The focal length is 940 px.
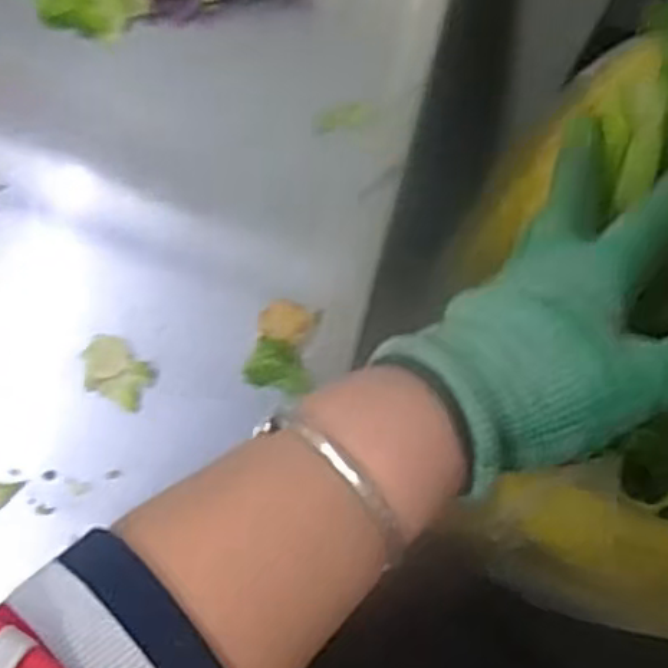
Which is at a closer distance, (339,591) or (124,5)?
(339,591)

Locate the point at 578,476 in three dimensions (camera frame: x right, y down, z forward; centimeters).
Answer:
(16.8, 10.0, 65.9)

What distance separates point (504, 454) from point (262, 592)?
0.326 feet

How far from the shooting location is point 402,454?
28.4cm

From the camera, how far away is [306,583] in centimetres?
25.8

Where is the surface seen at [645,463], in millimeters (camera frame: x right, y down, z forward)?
(245, 104, 760)

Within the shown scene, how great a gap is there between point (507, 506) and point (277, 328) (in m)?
0.279

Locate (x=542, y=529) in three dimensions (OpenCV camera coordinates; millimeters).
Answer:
(142, 135, 647)

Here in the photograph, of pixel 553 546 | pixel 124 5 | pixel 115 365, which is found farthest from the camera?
pixel 553 546

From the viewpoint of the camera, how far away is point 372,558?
27.9 centimetres

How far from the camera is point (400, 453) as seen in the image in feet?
0.933

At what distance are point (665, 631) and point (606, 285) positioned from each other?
40.8cm

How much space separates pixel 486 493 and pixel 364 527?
0.390 meters

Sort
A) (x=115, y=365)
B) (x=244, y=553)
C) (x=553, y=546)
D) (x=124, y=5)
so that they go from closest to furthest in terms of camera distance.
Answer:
(x=244, y=553), (x=115, y=365), (x=124, y=5), (x=553, y=546)

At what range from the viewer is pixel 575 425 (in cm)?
30.2

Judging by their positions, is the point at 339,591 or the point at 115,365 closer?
the point at 339,591

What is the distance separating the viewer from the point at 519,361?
300mm

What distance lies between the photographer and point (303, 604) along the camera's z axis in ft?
0.843

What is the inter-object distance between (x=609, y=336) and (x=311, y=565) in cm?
12.3

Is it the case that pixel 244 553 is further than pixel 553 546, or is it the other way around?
pixel 553 546

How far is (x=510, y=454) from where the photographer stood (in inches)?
12.04

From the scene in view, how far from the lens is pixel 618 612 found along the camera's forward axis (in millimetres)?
640
